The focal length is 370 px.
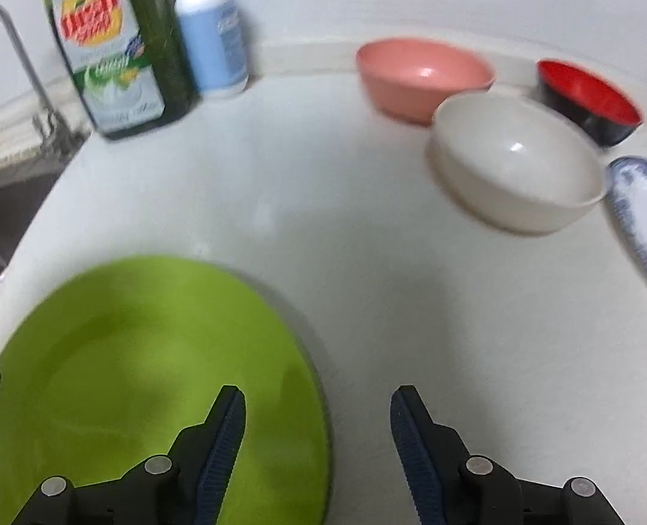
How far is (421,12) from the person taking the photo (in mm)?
327

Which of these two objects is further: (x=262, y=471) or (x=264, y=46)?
(x=264, y=46)

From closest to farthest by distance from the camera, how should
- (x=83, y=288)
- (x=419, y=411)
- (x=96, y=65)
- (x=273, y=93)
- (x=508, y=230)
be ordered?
(x=419, y=411) → (x=83, y=288) → (x=508, y=230) → (x=96, y=65) → (x=273, y=93)

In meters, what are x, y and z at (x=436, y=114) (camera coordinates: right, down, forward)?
(0.074, -0.099, 0.224)

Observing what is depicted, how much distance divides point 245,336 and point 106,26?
0.29m

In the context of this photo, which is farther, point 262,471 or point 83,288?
point 83,288

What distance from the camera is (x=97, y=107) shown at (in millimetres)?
291

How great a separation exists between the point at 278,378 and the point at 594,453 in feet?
0.56

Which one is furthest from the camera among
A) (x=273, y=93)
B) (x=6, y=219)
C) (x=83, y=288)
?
(x=6, y=219)

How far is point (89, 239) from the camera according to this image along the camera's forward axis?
244 millimetres

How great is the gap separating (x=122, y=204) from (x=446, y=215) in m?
0.25

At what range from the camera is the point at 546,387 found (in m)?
0.16

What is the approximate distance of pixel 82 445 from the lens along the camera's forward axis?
0.15 meters

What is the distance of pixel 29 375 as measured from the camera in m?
0.16

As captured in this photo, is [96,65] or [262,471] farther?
[96,65]

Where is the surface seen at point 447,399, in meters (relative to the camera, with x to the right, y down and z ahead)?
(0.061, 0.066, 0.163)

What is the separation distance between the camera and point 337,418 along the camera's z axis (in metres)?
0.16

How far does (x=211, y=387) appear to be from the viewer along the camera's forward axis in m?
0.17

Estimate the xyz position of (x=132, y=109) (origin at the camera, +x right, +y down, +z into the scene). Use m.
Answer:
(-0.183, -0.152, 0.303)

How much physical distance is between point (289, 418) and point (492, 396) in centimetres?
10.0

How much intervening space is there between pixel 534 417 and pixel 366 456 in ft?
0.29

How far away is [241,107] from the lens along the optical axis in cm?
34.3

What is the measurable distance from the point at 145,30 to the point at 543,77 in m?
0.36
